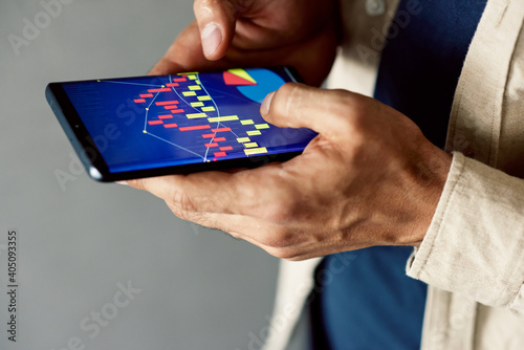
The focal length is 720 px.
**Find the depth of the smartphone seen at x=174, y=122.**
39.1 cm

